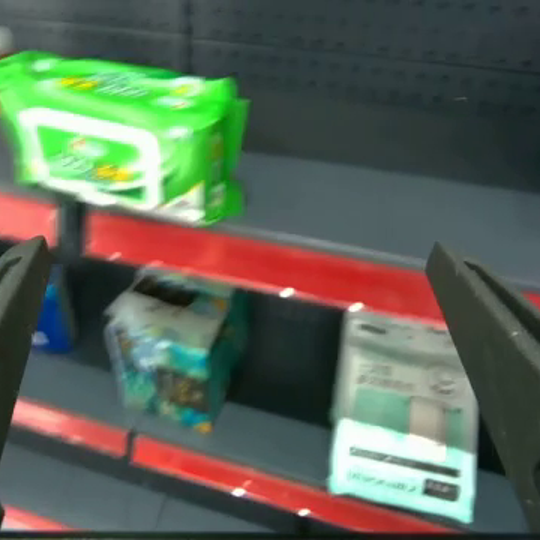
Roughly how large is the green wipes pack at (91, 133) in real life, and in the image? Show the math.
Actual size ~ 19.0 cm
Edge pixels: (3, 120), (238, 155)
Size in the image = sqrt((238 - 3)**2 + (155 - 120)**2) = 238 px
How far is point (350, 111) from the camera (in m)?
0.57
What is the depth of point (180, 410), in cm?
68.5
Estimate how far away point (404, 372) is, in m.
0.67
